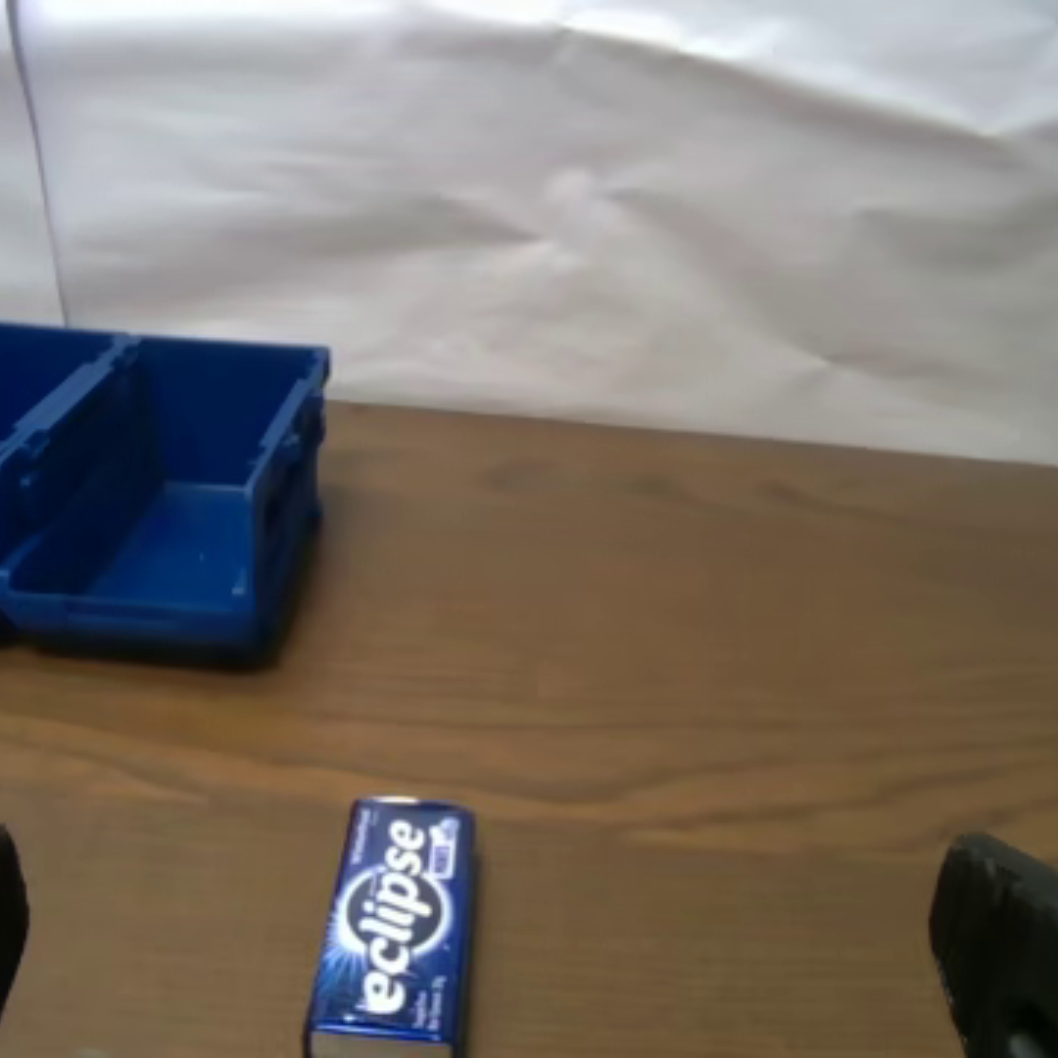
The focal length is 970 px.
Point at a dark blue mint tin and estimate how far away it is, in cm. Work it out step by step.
Position in the image: (395, 950)
Endpoints: (326, 924), (469, 937)
Apparent size = sqrt((469 - 326)^2 + (937 - 924)^2) = 144 px
Real size ≈ 3.9 cm
Distance = focal length * real size / apparent size = 970 * 3.9 / 144 = 26.3 cm
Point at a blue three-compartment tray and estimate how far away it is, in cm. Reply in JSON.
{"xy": [116, 489], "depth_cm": 44.4}
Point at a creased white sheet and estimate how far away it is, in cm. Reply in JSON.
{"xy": [1003, 230], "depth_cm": 54.3}
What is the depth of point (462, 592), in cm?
44.6
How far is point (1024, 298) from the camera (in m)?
0.563
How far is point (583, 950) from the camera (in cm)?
28.5
